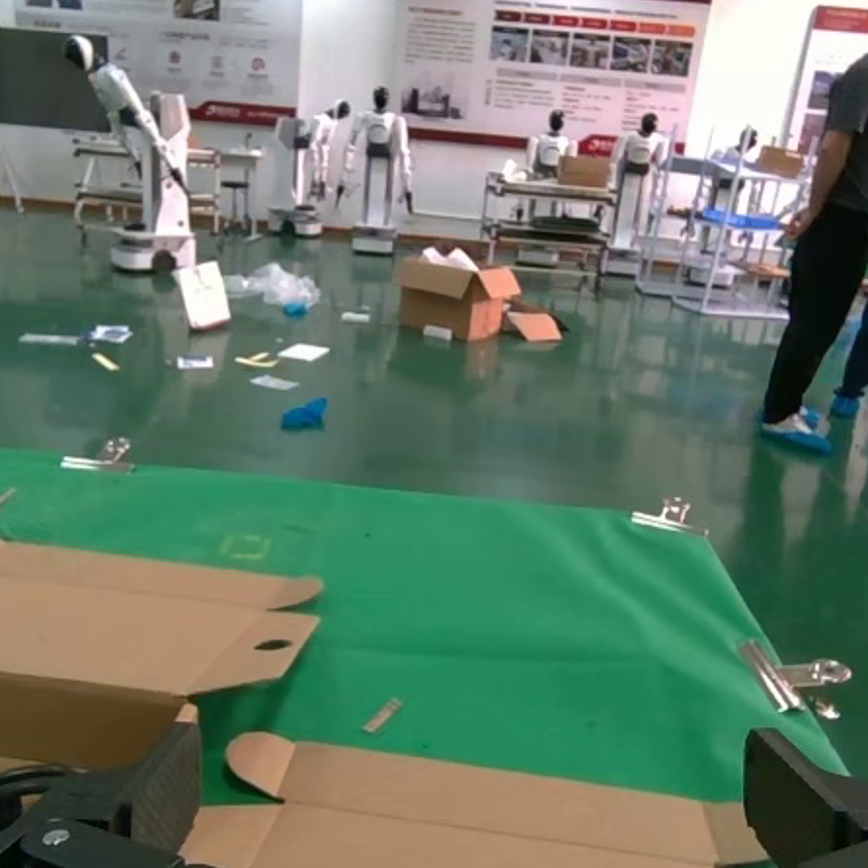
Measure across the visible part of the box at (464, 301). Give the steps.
Actual span ≈ 58.9 cm
Edges: (402, 295), (503, 306)
Span in the image = √((503 − 402)² + (306 − 295)²) = 102 px
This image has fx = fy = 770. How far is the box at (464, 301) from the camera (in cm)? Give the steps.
Depth = focal length × actual span ÷ span in the image = 770 × 58.9 ÷ 102 = 444.6 cm
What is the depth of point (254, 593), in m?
0.600
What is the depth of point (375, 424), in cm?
313.6
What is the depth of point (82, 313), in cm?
420.2
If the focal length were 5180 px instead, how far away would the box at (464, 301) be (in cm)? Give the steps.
Depth = focal length × actual span ÷ span in the image = 5180 × 58.9 ÷ 102 = 2991.2 cm
